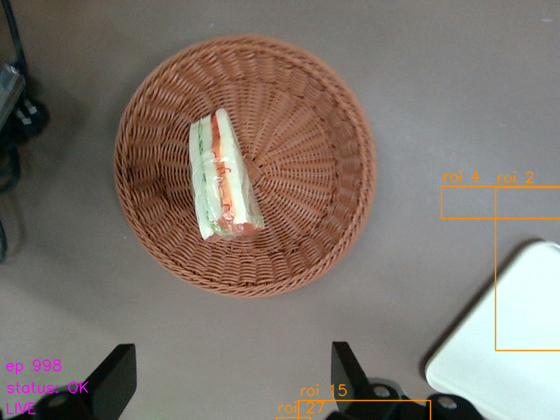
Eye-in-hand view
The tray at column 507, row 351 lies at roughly 19.1 inches from the camera.
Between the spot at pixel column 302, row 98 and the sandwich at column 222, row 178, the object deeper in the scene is the spot at pixel column 302, row 98.
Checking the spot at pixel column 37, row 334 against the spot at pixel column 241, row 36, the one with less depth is the spot at pixel column 241, row 36.
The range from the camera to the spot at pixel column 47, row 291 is 18.6 inches.
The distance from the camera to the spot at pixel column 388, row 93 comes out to 15.9 inches.
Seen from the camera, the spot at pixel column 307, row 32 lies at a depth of 15.3 inches.
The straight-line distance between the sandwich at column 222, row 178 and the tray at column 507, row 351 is 18.7 inches.
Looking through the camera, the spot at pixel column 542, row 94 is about 15.8 inches away.
